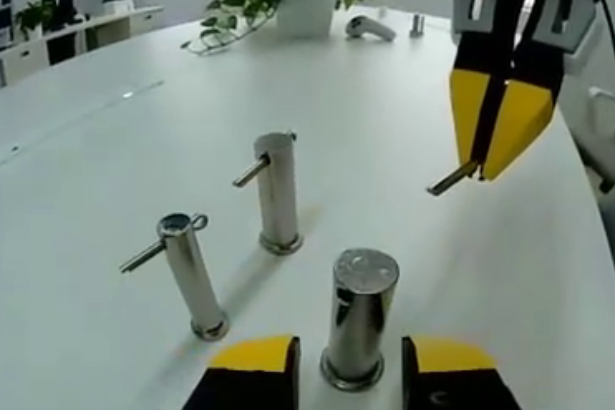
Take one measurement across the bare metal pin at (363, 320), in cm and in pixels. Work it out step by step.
Actual span ~ 1.8 cm
Opposite edges: (331, 316), (386, 323)
Apparent span = sqrt((386 - 331)**2 + (323 - 316)**2) = 55 px
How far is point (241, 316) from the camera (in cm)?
15.6
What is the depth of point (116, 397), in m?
0.107
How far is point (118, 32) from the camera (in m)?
2.504
